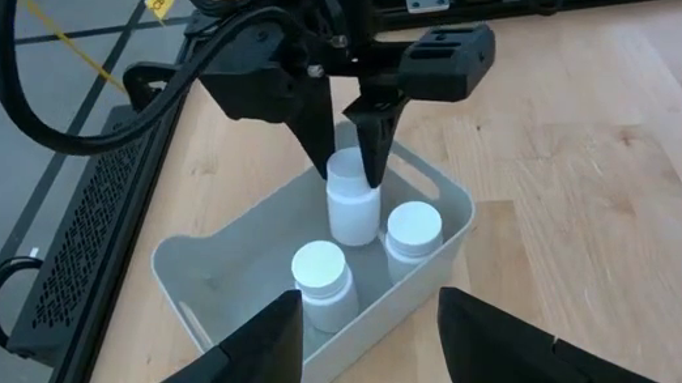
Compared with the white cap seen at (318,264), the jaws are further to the right in the image.
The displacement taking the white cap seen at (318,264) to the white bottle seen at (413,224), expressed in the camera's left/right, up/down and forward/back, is 6.3 centimeters to the right, 2.6 centimeters up and 0.6 centimeters forward.
